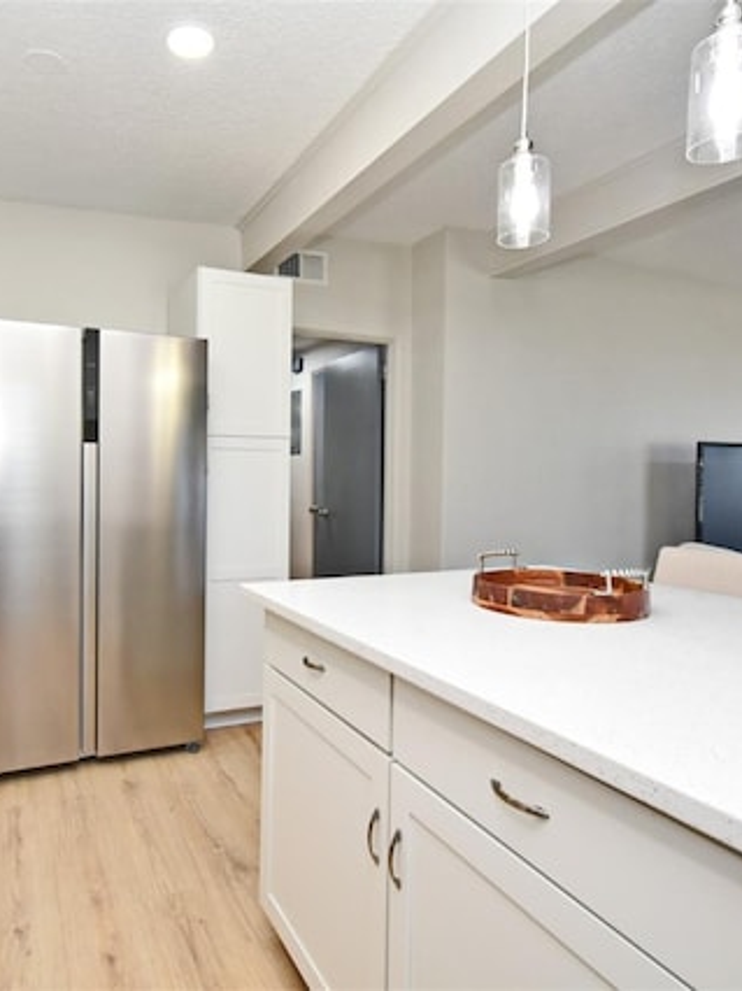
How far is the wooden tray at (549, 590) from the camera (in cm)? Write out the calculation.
Edges: (473, 576), (649, 604)
Physical size ≈ 38.5 cm
Apparent size = √((649 - 473)² + (604 - 576)²) = 178 px
Focal length ≈ 660 px
Depth = focal length × physical size / apparent size = 660 × 38.5 / 178 = 142.8 cm
